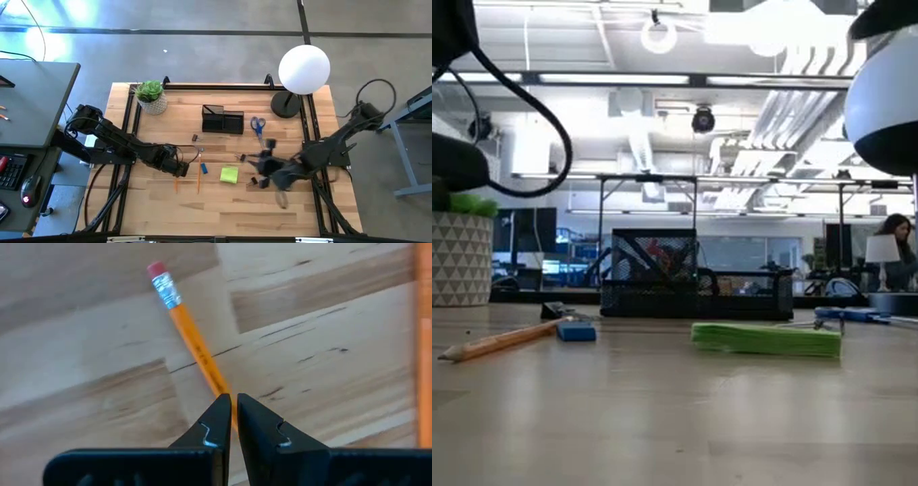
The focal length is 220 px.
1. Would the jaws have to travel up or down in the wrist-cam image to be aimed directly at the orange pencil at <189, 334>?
Up
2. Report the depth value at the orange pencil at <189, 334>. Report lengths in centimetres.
10.7 cm
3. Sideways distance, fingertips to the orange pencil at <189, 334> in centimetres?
2.4 cm left
